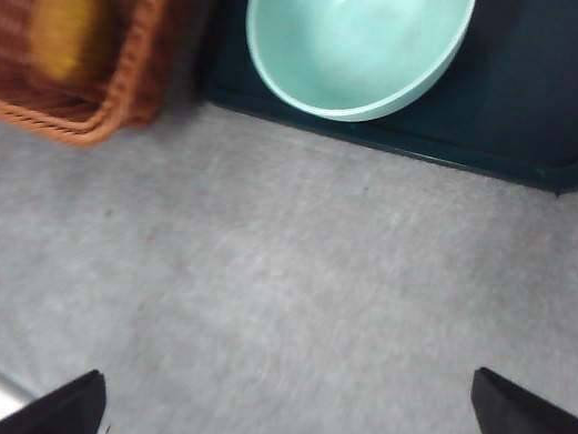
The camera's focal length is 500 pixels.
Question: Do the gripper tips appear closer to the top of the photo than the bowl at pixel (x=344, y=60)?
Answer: No.

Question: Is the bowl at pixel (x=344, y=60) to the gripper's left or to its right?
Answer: Right.

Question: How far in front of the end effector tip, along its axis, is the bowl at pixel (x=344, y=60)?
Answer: 9 inches.

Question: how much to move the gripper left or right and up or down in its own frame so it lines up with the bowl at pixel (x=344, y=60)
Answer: Right by 1 inch, up by 3 inches.

